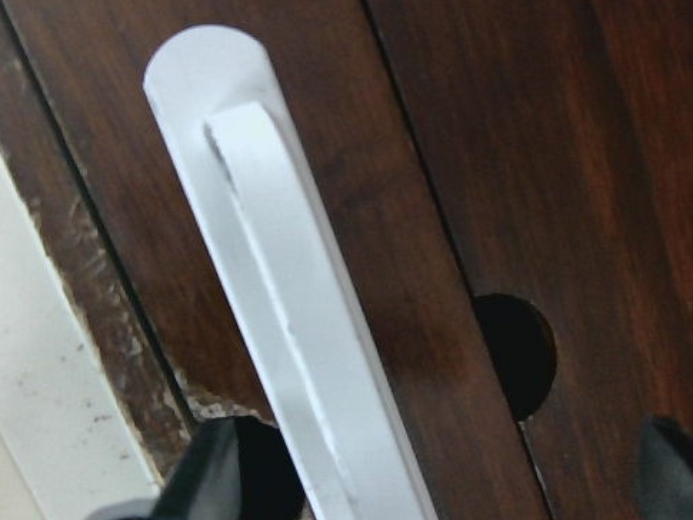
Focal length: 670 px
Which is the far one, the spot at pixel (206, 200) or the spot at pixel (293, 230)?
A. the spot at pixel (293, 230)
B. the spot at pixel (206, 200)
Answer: B
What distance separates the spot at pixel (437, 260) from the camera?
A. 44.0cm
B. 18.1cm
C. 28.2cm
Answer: B
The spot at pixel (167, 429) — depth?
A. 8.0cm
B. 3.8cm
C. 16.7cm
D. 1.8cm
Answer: C
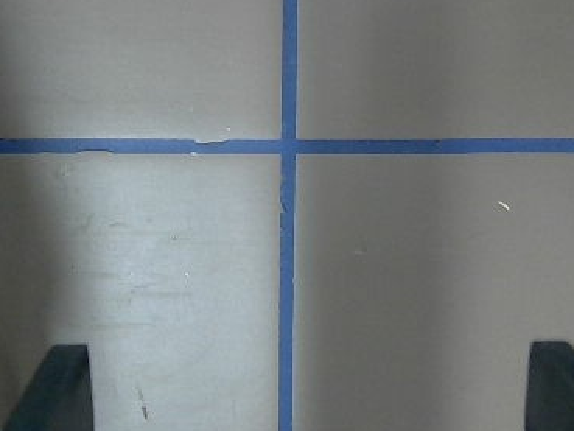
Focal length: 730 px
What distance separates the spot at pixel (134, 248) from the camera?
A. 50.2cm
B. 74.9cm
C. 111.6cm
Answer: A
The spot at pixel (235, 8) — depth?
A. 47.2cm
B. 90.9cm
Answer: A
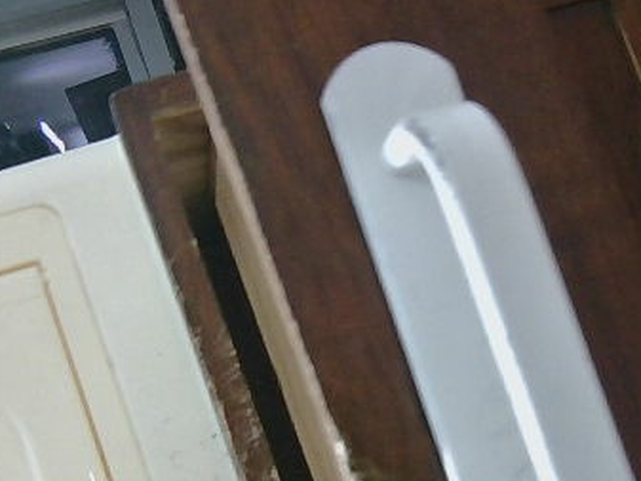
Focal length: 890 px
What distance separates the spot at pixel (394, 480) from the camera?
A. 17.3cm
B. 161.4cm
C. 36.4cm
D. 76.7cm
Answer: A
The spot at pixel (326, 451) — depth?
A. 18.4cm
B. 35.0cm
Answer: A
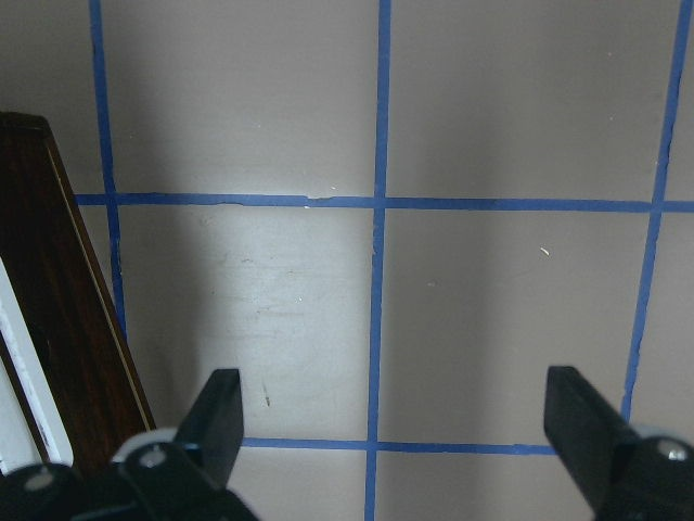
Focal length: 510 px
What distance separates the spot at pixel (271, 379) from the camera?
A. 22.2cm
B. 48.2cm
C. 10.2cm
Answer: B
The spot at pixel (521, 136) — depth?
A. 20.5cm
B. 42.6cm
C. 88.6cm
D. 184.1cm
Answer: B
